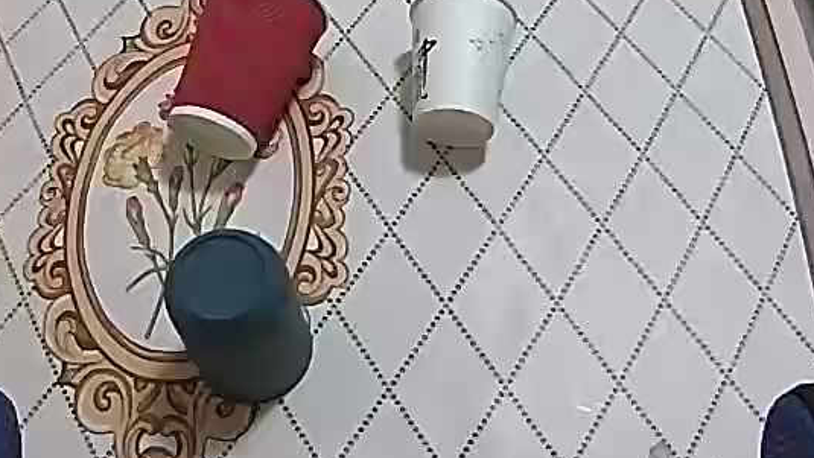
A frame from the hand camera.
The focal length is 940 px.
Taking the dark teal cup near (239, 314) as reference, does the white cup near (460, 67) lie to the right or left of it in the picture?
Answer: Right
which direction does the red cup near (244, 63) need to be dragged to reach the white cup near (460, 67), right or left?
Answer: Right
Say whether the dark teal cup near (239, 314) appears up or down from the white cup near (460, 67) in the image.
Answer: Down
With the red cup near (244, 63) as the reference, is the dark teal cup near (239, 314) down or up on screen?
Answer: Down
